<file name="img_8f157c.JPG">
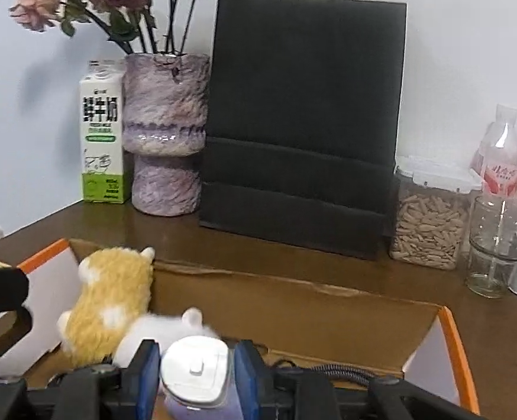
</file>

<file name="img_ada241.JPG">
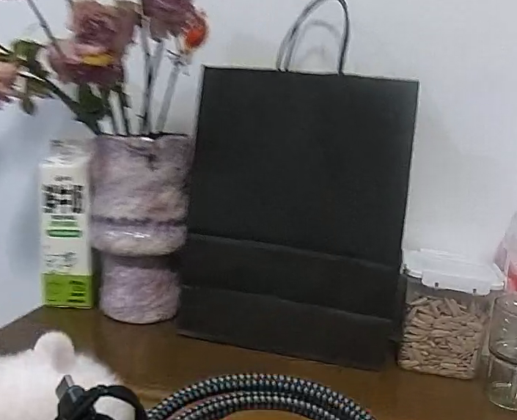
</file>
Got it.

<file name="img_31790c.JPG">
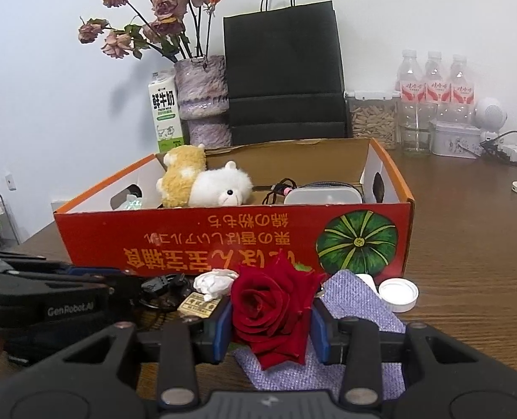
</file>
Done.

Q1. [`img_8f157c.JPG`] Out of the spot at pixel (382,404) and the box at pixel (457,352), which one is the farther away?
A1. The box at pixel (457,352).

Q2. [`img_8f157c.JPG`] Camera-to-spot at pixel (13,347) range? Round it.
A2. 11 inches.

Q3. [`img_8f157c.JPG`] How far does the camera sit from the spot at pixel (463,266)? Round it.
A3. 22 inches.

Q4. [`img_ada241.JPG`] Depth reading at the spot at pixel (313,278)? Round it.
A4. 24 inches.

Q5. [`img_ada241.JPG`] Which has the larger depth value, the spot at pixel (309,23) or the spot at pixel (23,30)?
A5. The spot at pixel (23,30).

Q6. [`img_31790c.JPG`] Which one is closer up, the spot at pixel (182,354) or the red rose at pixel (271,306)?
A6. The spot at pixel (182,354).

